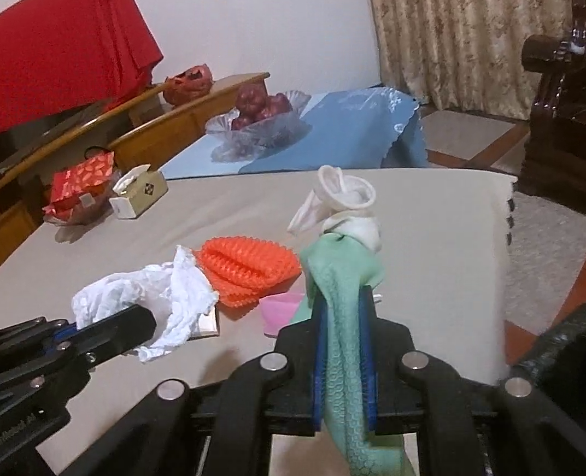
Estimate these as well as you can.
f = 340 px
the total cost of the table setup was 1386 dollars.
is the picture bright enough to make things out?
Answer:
yes, the lighting is good enough to see things clearly.
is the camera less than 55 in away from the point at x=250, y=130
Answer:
Yes
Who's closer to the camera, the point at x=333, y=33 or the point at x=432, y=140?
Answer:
point at x=432, y=140
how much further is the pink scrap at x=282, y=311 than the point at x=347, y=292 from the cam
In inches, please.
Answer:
8.0
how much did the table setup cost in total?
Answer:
it cost 1386 dollars.
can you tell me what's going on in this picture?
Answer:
black gripper parts reach over a pale table with crumpled white, green, orange and pink items on it, with a clear container of dark red round things and a curtain further back.
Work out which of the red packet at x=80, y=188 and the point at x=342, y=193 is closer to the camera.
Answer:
point at x=342, y=193
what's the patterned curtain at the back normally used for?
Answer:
covering a window or doorway
